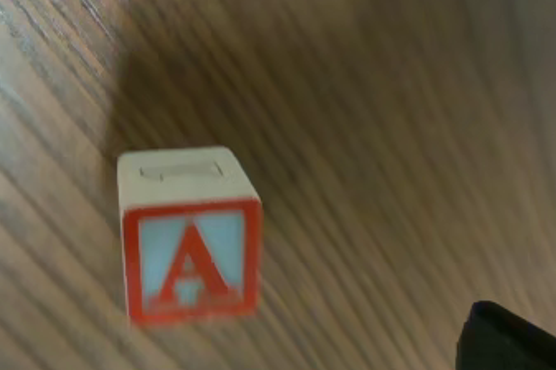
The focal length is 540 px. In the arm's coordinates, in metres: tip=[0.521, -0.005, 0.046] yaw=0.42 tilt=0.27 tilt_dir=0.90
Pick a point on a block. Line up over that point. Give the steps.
Block: at (190, 205)
Where the gripper would land: (185, 258)
Offset right in the image ≈ 0.002 m
Offset up in the image ≈ 0.012 m
Image right, in the arm's axes = (cos(yaw), sin(yaw)) = (cos(0.42), sin(0.42)) = (0.913, 0.408)
Image up, in the arm's axes = (-sin(yaw), cos(yaw)) = (-0.408, 0.913)
Move = offset right × image right + offset up × image up = 0.002 × (0.913, 0.408) + 0.012 × (-0.408, 0.913) = (-0.003, 0.012) m
Goal = tip + move = (0.521, -0.005) + (-0.003, 0.012) = (0.518, 0.007) m
Length of the move = √((-0.003)² + 0.012²) = 0.012 m
Lined up already (within 0.02 m)? 0.012 < 0.02, so yes
